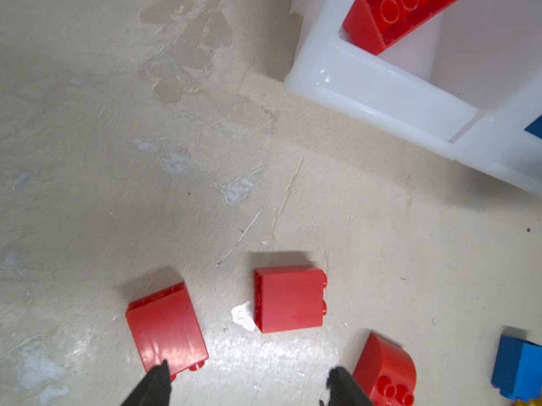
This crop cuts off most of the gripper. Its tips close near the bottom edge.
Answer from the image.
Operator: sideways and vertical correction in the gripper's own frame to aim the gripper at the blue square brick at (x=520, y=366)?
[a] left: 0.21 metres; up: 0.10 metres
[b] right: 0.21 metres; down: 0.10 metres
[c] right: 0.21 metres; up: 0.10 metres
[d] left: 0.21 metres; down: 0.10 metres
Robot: b
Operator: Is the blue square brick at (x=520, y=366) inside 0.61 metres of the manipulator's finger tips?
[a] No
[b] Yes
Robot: b
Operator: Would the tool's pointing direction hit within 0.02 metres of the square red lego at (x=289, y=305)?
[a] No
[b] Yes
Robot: a
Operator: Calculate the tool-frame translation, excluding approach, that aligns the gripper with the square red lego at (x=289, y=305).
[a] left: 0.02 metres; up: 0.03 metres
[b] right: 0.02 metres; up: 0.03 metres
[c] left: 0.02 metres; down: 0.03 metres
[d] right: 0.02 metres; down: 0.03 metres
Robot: d
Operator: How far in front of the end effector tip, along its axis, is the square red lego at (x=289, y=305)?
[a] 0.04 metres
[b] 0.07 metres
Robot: b
